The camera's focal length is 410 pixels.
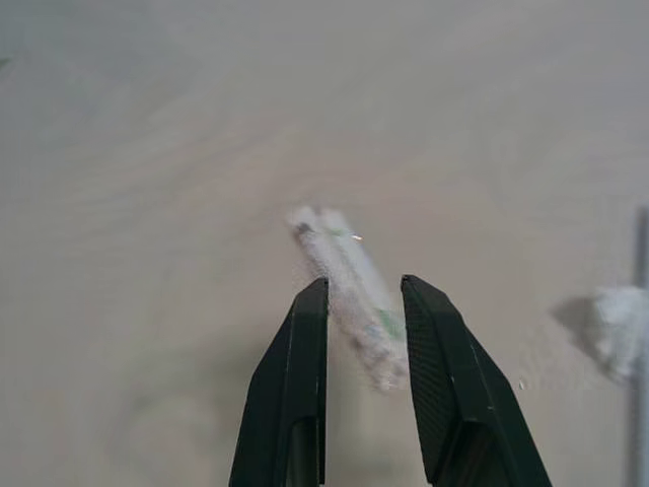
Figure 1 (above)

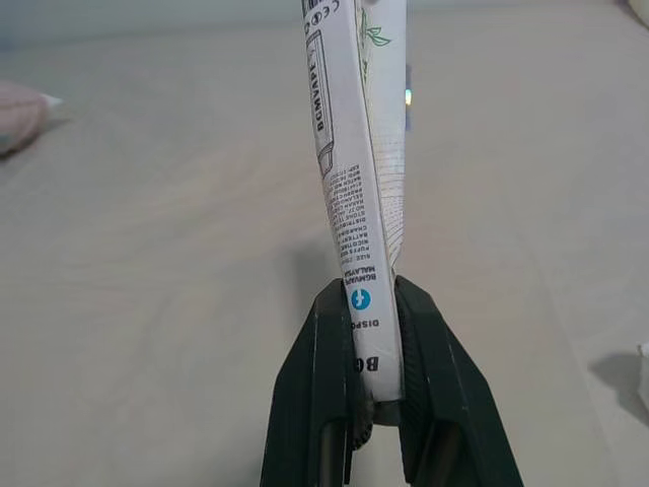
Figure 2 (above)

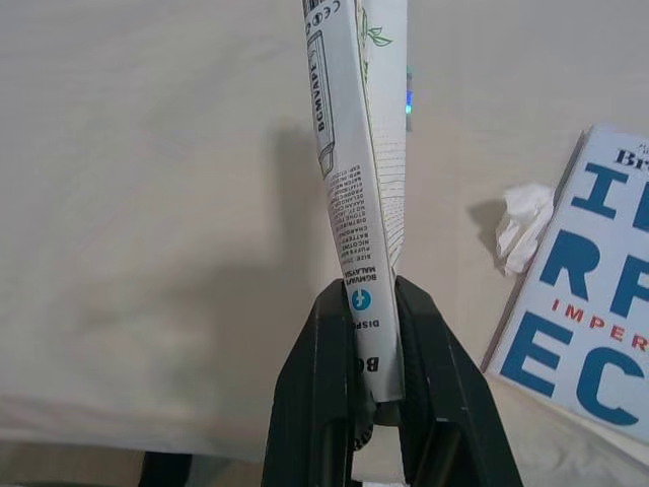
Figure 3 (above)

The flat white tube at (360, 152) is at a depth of 9 cm.
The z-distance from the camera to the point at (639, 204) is 24 cm.
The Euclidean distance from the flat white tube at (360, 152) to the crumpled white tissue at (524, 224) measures 18 cm.
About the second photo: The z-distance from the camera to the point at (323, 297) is 9 cm.
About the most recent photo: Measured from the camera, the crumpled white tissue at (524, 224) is 24 cm away.
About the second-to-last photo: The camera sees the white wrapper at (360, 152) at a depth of 9 cm.
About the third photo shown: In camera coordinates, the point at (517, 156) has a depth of 27 cm.
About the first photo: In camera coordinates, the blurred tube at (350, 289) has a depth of 26 cm.
